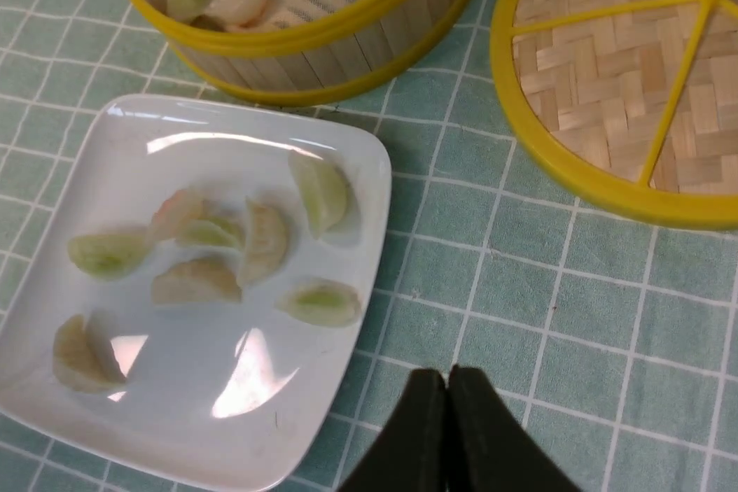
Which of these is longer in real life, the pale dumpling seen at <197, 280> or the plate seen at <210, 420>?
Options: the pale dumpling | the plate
the plate
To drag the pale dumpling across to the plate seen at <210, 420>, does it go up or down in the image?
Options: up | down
down
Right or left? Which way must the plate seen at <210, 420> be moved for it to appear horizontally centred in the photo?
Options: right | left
right
